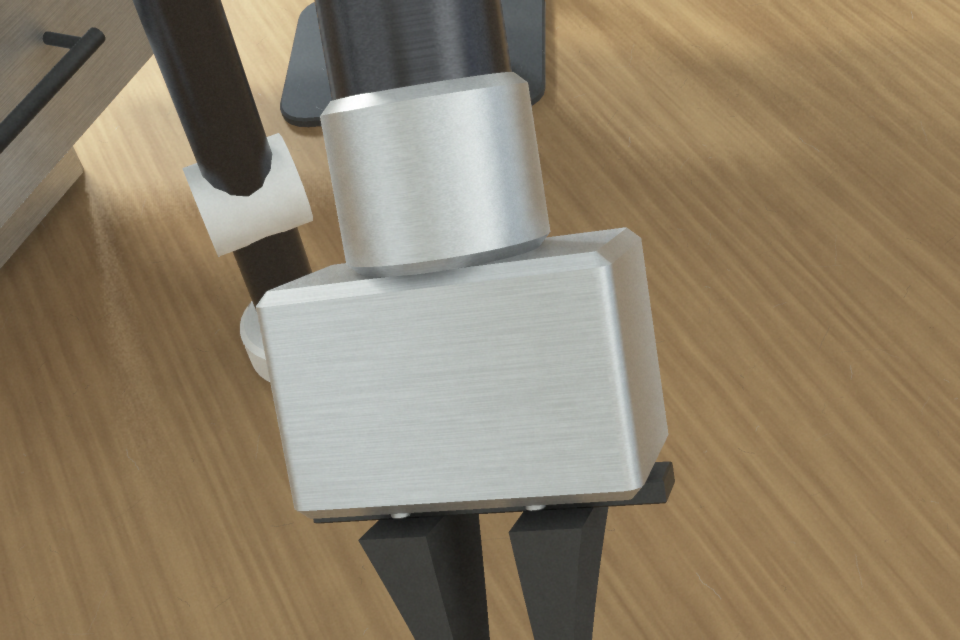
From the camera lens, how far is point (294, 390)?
29.7 centimetres

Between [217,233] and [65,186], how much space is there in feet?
1.043

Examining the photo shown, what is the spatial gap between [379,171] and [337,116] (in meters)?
0.017

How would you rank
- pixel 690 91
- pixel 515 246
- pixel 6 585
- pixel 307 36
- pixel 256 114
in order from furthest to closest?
1. pixel 307 36
2. pixel 690 91
3. pixel 6 585
4. pixel 256 114
5. pixel 515 246

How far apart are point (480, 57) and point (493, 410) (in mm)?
80

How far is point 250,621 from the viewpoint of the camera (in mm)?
727

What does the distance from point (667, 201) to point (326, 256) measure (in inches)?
9.99

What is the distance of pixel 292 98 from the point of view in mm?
1030

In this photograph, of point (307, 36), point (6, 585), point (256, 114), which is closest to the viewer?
point (256, 114)

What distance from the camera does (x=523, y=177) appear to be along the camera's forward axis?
0.938 feet

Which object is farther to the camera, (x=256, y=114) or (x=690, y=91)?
(x=690, y=91)

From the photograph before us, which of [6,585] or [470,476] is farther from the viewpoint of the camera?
[6,585]

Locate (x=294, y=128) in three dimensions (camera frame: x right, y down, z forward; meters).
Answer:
(-0.152, -0.157, 1.020)

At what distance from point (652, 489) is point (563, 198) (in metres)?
0.646

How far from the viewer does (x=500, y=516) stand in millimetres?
752

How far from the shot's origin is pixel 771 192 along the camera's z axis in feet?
2.961

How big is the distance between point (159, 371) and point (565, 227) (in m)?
0.306

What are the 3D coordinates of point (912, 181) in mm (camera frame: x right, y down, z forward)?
(310, -99, 892)

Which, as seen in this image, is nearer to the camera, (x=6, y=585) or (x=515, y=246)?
(x=515, y=246)

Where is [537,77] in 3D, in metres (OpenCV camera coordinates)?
(0.047, -0.196, 1.007)

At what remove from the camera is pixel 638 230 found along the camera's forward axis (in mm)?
894

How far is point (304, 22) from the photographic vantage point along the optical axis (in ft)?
3.606

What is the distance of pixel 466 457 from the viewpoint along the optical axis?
0.288 meters
